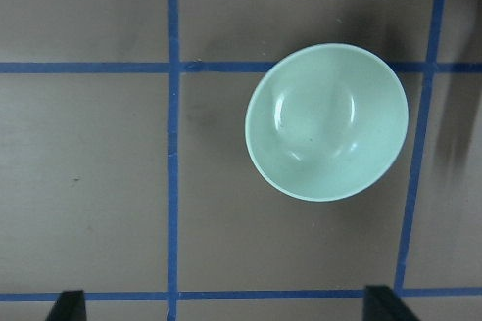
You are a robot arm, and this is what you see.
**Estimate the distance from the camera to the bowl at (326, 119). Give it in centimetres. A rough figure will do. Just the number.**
43

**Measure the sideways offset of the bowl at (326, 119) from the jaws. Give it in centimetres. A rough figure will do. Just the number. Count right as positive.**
12

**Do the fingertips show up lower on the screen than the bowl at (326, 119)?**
yes

